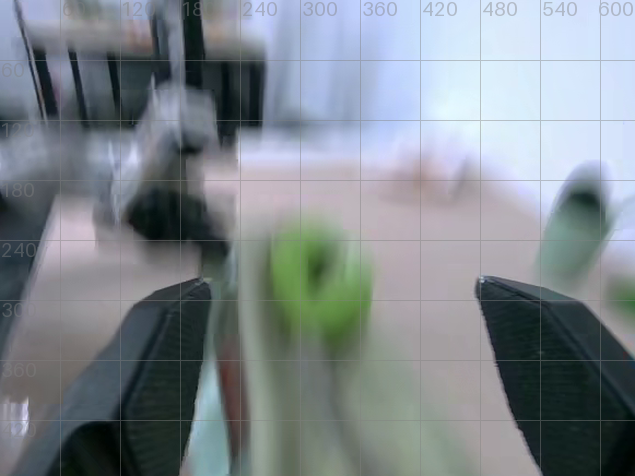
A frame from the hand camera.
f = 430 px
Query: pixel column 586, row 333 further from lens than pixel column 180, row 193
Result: no
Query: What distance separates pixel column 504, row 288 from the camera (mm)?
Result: 93 millimeters.
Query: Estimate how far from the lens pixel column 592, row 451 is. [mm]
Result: That's 64 millimeters.
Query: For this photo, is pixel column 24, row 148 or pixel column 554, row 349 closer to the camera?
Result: Pixel column 554, row 349, I think.
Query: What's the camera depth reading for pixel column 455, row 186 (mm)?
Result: Looks like 723 millimeters.
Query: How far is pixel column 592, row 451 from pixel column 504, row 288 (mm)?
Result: Somewhere around 36 millimeters.
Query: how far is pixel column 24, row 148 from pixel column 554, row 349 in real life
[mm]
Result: ~397 millimeters
